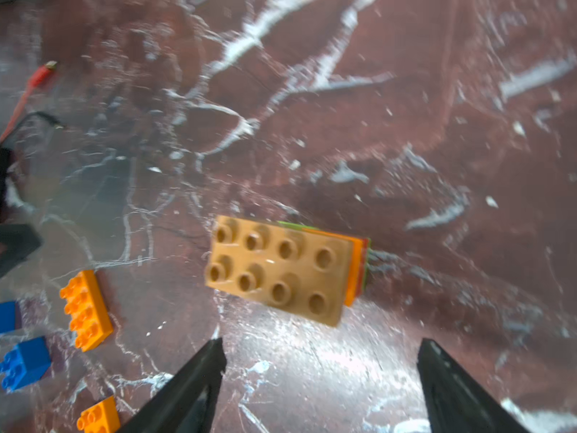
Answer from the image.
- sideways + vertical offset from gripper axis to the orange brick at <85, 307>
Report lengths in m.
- Move the gripper 0.223 meters left and 0.091 meters down.
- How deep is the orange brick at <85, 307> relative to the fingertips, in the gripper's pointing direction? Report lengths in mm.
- 104 millimeters along the approach axis.
